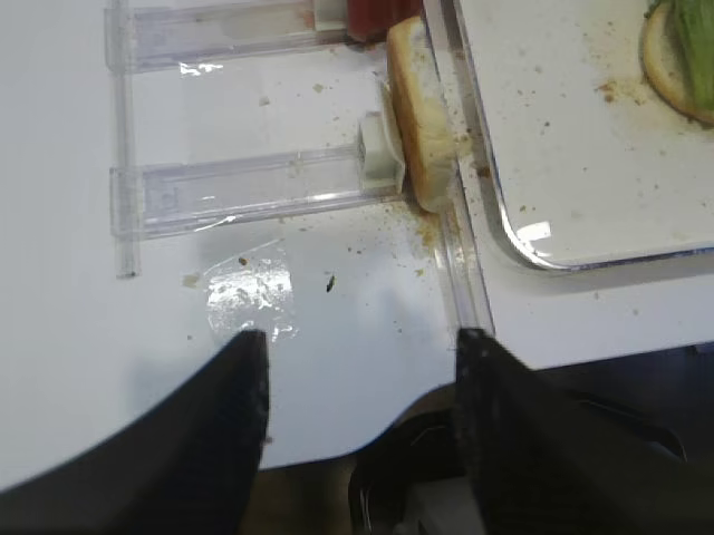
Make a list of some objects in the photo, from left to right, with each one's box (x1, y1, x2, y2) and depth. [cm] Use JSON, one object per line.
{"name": "bread slice", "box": [387, 17, 456, 213], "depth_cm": 22.3}
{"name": "white tray", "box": [461, 0, 714, 270], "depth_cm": 30.5}
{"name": "bread slice", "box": [643, 2, 714, 125], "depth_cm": 30.9}

